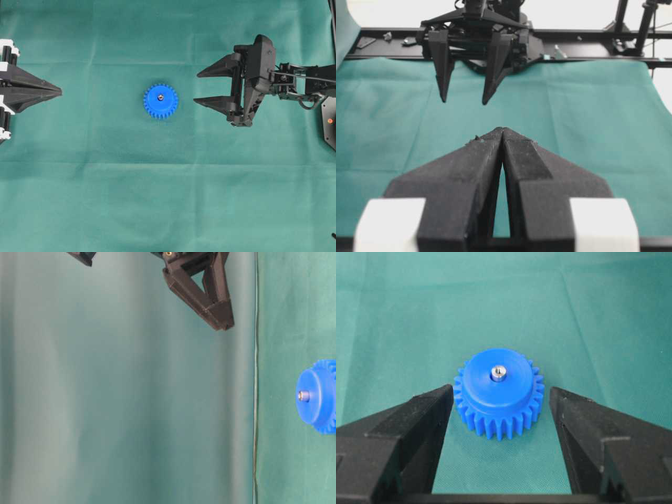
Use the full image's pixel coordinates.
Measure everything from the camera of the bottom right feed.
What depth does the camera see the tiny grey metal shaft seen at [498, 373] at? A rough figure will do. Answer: 0.28 m from the camera.
